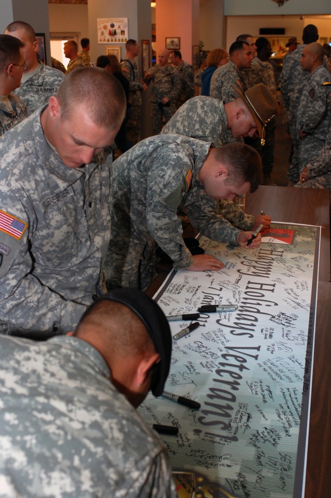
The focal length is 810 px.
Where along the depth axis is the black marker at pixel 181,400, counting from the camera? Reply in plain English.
The black marker at pixel 181,400 is at a depth of 2.20 meters.
